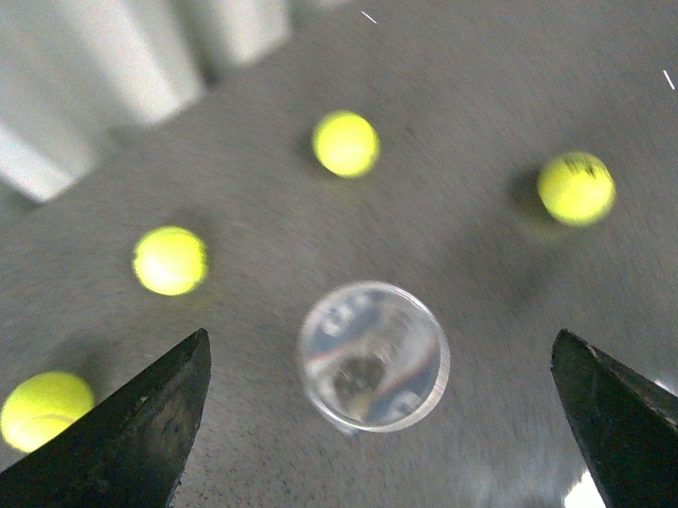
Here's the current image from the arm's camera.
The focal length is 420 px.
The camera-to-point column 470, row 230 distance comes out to 460 mm.
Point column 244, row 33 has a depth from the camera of 523 mm.
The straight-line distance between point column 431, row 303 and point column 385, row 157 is 182 mm.
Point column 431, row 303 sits 432 mm from the camera.
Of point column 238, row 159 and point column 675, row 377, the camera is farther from point column 238, row 159.
